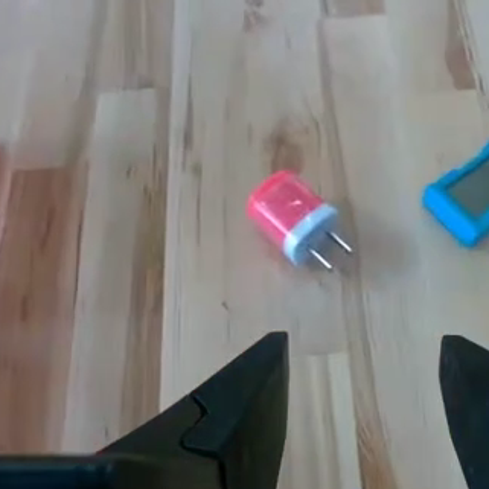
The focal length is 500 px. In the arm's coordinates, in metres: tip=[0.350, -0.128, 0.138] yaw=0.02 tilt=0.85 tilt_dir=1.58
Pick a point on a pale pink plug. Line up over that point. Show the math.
Pale pink plug: at (291, 218)
Spot straight below the gripper: (341, 453)
Gap right in the picture ≈ -0.022 m
Gap up in the picture ≈ 0.094 m
Picture right, in the arm's axes = (cos(yaw), sin(yaw)) = (cos(0.02), sin(0.02)) = (1.000, 0.020)
Picture up, in the arm's axes = (-sin(yaw), cos(yaw)) = (-0.020, 1.000)
Move = gap right × picture right + gap up × picture up = -0.022 × (1.000, 0.020) + 0.094 × (-0.020, 1.000) = (-0.024, 0.094) m
Goal = tip + move = (0.350, -0.128) + (-0.024, 0.094) = (0.326, -0.034) m
Length of the move = √((-0.024)² + 0.094²) = 0.097 m
Lined up before moving (within 0.02 m)? 0.097 ≥ 0.02, so no
